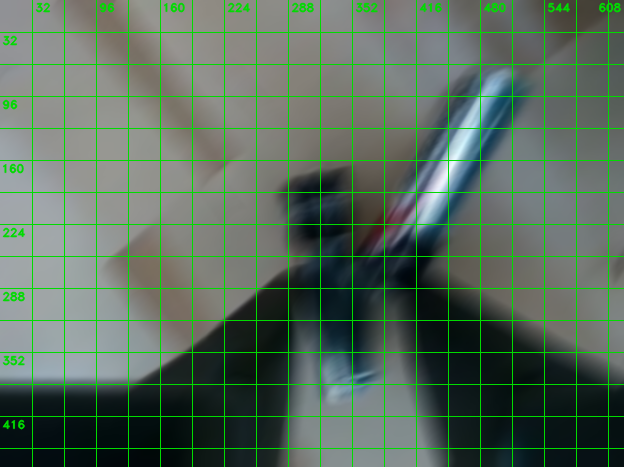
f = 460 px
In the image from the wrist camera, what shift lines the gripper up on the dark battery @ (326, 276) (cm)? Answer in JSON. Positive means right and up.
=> {"right_cm": -0.6, "up_cm": 0.8}
